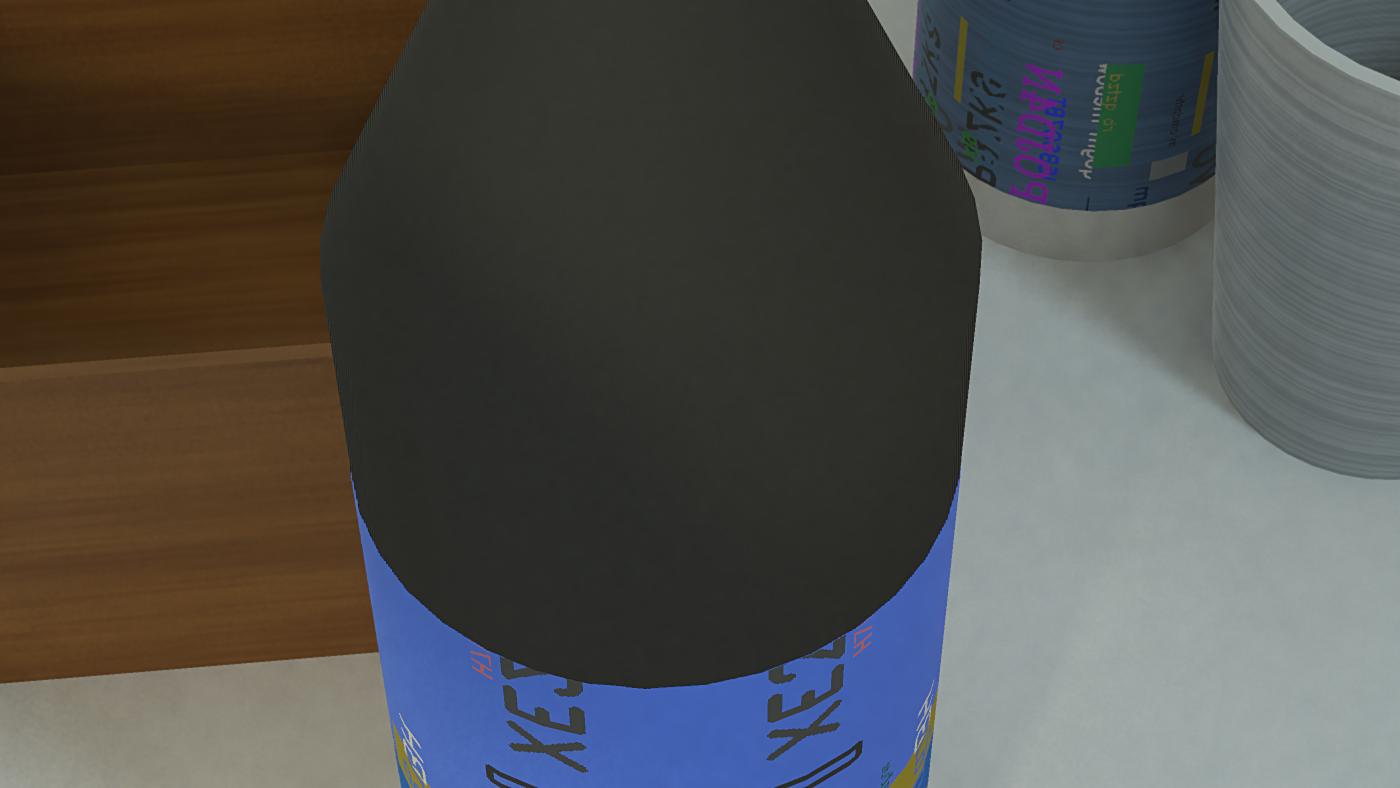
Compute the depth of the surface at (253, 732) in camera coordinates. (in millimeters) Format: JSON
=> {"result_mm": 516}
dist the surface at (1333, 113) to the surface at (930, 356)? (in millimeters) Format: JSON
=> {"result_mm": 171}
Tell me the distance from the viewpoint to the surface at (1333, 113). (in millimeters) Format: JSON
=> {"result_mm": 472}
